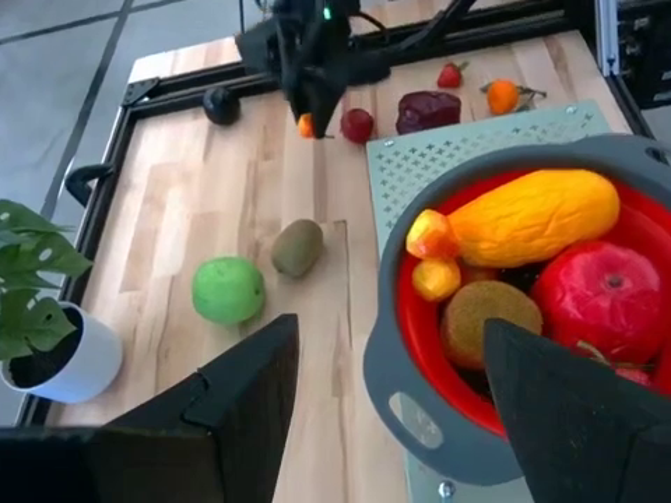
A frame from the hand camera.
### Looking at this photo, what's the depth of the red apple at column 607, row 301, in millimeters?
About 242 mm.

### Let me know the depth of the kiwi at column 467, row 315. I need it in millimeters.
About 255 mm.

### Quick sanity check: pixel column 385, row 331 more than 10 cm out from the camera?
Yes.

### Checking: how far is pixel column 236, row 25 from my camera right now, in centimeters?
About 250.8 cm.

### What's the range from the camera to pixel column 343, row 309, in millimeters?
About 512 mm.

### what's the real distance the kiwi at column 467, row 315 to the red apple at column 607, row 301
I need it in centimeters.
About 7.6 cm.

